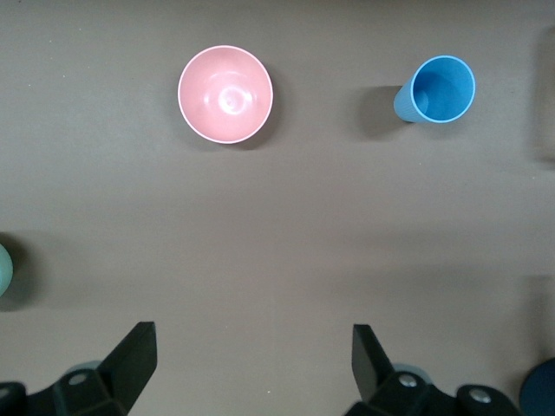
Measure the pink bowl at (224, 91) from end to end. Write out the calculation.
True span ≈ 13.6 cm
Endpoints: (191, 60), (259, 128)
Apparent span = √((259 − 191)² + (128 − 60)²) = 96 px
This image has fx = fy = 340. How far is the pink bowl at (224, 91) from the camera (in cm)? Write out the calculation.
Distance = focal length × true span ÷ apparent span = 340 × 13.6 ÷ 96 = 48.2 cm
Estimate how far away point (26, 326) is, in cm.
58.4
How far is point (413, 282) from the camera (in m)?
0.57
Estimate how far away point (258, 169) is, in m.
0.55
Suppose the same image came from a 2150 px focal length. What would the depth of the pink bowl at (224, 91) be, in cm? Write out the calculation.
Distance = focal length × true span ÷ apparent span = 2150 × 13.6 ÷ 96 = 304.6 cm
